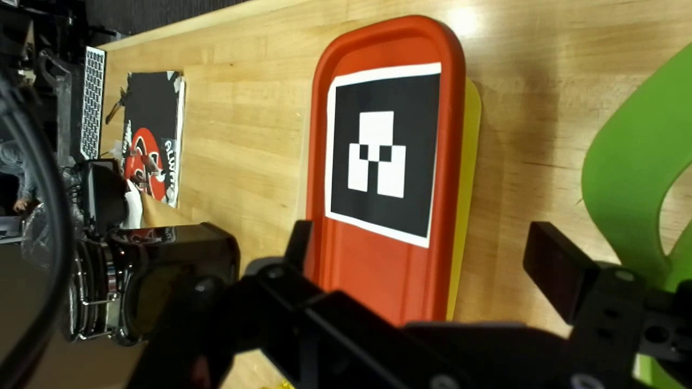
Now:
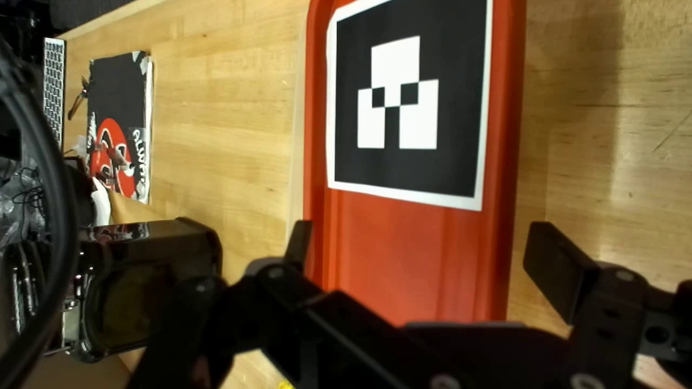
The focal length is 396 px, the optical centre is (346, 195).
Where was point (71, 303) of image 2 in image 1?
[114, 295]
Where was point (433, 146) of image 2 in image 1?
[401, 195]
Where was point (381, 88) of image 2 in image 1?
[366, 145]
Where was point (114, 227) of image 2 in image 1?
[145, 231]
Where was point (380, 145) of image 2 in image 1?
[364, 188]
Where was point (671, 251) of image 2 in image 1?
hidden
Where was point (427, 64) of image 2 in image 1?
[398, 134]
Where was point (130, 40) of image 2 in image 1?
[165, 59]
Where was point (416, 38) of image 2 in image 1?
[391, 112]
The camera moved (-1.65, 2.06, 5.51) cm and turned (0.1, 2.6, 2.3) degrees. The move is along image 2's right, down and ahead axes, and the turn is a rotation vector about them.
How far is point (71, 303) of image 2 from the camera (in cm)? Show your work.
Same point in image 1: (114, 295)
Lens distortion: small
Without the rotation = (114, 295) rotated by (-0.1, -2.6, -2.3) degrees = (93, 308)
Parallax in x = 93 − 71 = 22 px
Pixels from centre = 93 − 346 = -253 px
Depth = (focal length × move right − pixels from centre × move ahead) ÷ parallax = (396 × (-1.65) − (-253) × 5.51) ÷ 22 = (-653.4 − (-1394.03)) ÷ 22 = 740.63 ÷ 22 = 33.7 cm
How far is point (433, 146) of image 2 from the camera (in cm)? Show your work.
Same point in image 1: (401, 195)
Lens distortion: small
Without the rotation = (401, 195) rotated by (-0.1, -2.6, -2.3) degrees = (383, 194)
Parallax in x = 383 − 433 = -50 px
Pixels from centre = 383 − 346 = 37 px
Depth = (focal length × move right − pixels from centre × move ahead) ÷ parallax = (396 × (-1.65) − 37 × 5.51) ÷ (-50) = (-653.4 − 203.87) ÷ (-50) = -857.27 ÷ (-50) = 17.1 cm
